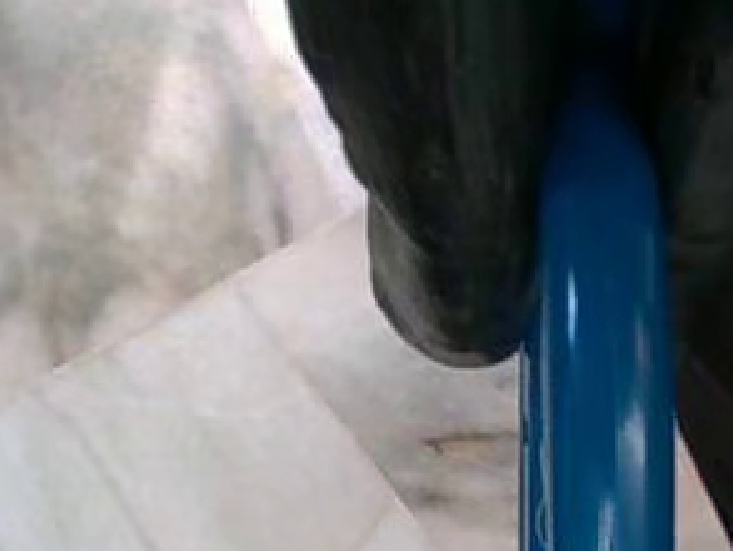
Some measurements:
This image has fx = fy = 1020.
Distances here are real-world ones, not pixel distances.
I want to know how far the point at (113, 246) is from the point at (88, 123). Around 4.7 in.
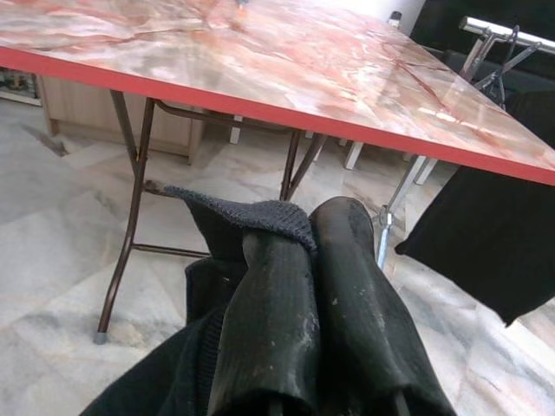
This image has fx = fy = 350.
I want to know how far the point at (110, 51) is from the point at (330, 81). Around 9.0 in.
